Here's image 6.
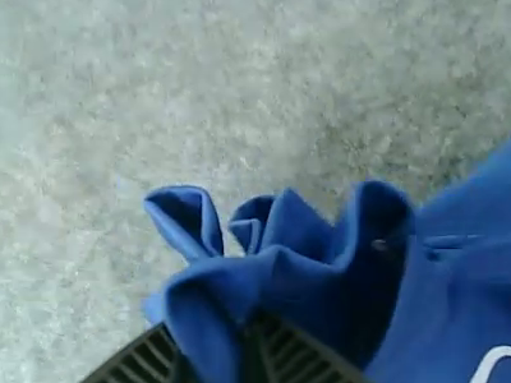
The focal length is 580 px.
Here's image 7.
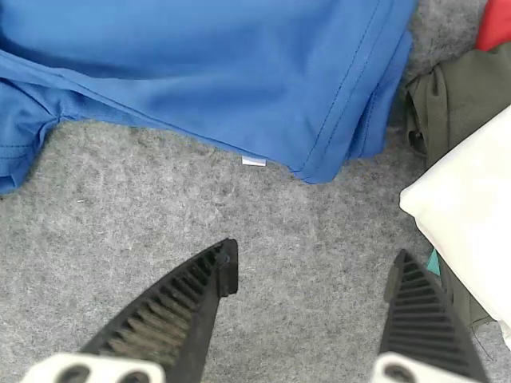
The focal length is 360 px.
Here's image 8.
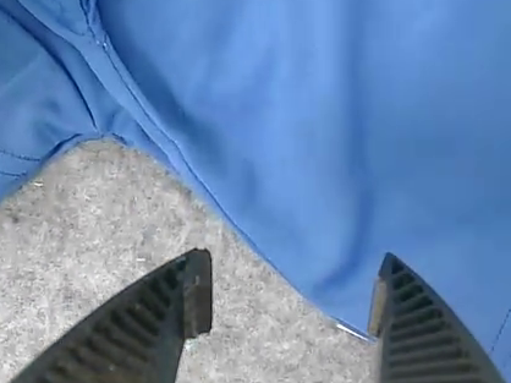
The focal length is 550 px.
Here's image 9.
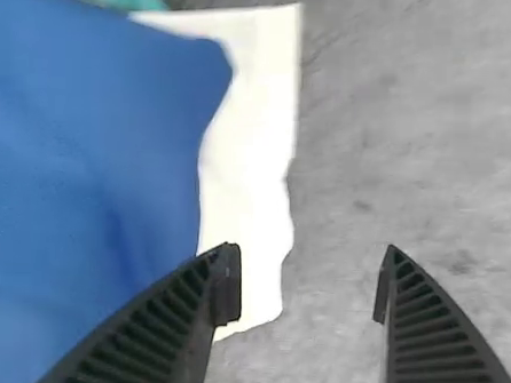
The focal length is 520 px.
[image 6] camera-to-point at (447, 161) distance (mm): 278
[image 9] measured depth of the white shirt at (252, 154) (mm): 247
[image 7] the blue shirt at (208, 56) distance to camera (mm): 201
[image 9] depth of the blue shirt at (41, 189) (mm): 205
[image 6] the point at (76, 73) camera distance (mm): 357
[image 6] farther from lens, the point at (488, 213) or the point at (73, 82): point at (73, 82)
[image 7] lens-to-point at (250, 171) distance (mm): 228
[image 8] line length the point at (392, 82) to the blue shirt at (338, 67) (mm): 20
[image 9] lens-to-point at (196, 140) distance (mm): 221
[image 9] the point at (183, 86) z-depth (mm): 213
